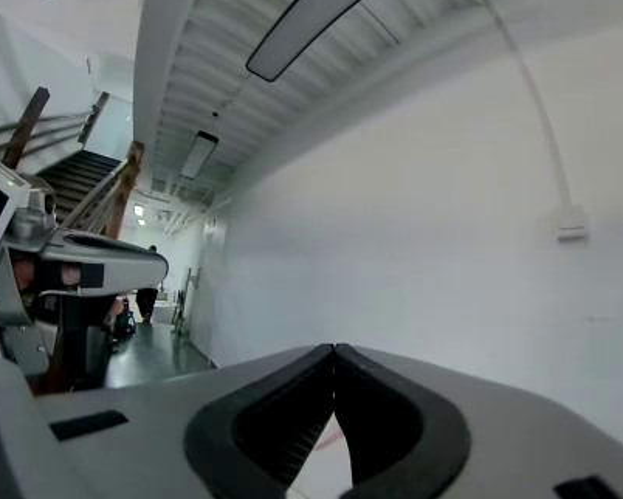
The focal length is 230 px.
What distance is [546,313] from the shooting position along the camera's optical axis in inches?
17.20

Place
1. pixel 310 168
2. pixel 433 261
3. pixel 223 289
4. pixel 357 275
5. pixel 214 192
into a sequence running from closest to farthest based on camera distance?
1. pixel 433 261
2. pixel 357 275
3. pixel 310 168
4. pixel 223 289
5. pixel 214 192

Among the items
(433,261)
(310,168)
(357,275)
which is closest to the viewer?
(433,261)

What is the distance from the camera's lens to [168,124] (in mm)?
2162

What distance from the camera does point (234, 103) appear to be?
1839mm

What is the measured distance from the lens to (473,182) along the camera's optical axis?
26.12 inches

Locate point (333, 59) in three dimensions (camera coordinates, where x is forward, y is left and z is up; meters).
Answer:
(1.296, -0.126, 1.279)

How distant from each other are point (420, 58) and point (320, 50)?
0.687m

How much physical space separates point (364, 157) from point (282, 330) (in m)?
1.117

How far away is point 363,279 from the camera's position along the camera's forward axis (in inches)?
38.89

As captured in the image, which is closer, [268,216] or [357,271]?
[357,271]

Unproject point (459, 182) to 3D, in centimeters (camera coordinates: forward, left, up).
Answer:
(70.6, -51.7, 23.4)

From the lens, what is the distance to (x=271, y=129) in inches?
86.58

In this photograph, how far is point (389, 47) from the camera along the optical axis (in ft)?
3.664

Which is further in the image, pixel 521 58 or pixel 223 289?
pixel 223 289

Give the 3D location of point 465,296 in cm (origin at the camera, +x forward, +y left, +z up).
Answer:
(63.5, -47.5, -15.4)

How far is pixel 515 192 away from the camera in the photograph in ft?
1.796

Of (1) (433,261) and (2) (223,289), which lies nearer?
(1) (433,261)

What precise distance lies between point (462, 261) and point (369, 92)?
3.672ft

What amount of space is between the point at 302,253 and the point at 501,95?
48.78 inches

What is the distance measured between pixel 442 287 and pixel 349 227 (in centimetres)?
54.2

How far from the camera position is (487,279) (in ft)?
1.934

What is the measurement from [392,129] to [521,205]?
696 mm
